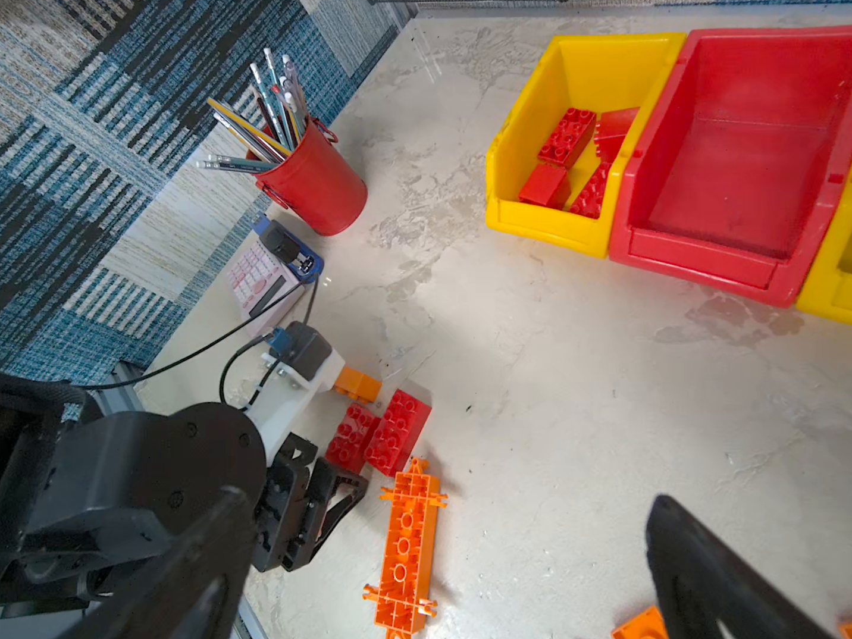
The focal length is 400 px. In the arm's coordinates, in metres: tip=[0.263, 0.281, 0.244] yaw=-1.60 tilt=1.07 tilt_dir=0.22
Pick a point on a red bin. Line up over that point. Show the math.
Red bin: at (750, 160)
Where the gripper would land: (588, 551)
Error right in the image ≈ 0.180 m
Error up in the image ≈ 0.267 m
Image right, in the arm's axes = (cos(yaw), sin(yaw)) = (cos(-1.60), sin(-1.60)) = (-0.029, -1.000)
Image up, in the arm's axes = (-sin(yaw), cos(yaw)) = (1.000, -0.029)
Move = error right × image right + error up × image up = 0.180 × (-0.029, -1.000) + 0.267 × (1.000, -0.029) = (0.262, -0.188) m
Goal = tip + move = (0.263, 0.281) + (0.262, -0.188) = (0.525, 0.093) m
Length of the move = √(0.262² + (-0.188)²) = 0.322 m
Lined up to begin with (within 0.02 m)? 0.322 ≥ 0.02, so no
